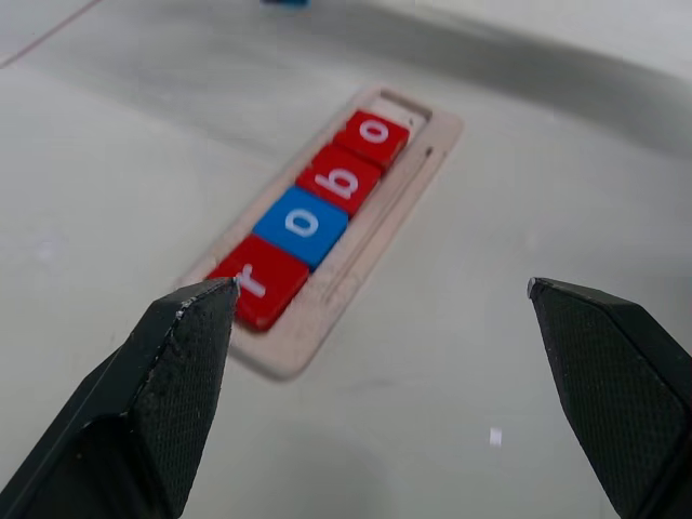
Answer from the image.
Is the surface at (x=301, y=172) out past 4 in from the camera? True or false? True.
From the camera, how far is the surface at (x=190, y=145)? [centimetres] 19.9 cm.
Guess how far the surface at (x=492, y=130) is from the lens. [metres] 0.238 m.
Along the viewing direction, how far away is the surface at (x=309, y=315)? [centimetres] 16.8 cm.
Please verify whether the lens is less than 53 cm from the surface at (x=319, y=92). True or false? True.
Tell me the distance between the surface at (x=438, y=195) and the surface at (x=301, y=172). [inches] 2.7 in.
